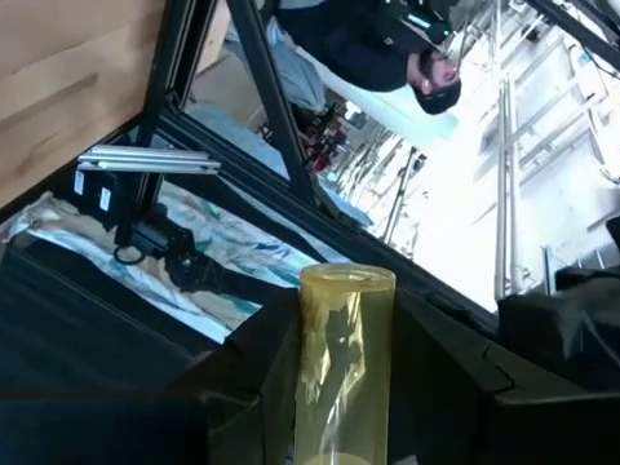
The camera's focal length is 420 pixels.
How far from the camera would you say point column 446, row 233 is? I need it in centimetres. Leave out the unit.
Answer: 409.5
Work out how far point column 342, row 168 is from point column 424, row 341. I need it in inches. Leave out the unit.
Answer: 182.4
